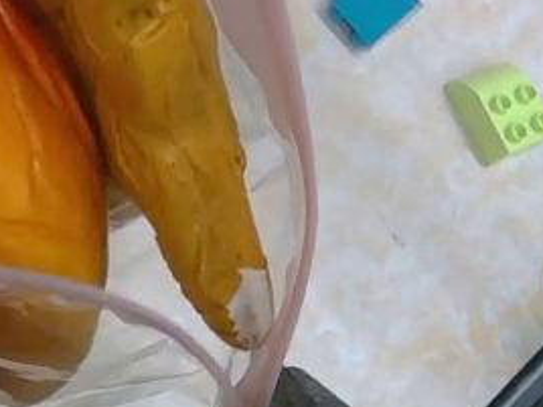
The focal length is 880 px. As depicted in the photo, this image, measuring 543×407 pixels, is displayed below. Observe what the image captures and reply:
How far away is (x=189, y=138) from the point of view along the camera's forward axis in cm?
10.9

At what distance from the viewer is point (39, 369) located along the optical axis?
0.431 feet

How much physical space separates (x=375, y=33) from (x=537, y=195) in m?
0.119

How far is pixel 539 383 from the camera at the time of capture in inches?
17.48

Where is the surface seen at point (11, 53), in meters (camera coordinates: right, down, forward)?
(-0.033, -0.019, 0.110)

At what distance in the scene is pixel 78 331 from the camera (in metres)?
0.124

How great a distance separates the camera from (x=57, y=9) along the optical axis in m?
0.111

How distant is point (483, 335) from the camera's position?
447 mm

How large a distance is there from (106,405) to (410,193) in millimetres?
187

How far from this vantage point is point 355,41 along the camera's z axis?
0.474m

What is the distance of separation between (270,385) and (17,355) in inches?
1.50

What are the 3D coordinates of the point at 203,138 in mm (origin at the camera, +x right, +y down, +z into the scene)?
(-9, -8, 110)

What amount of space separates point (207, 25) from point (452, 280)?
0.360m

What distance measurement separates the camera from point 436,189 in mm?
463

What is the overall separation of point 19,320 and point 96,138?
28 mm

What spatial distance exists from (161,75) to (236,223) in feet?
0.072

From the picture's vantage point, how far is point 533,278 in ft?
1.529

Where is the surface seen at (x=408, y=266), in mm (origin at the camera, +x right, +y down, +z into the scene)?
(64, 31, 444)
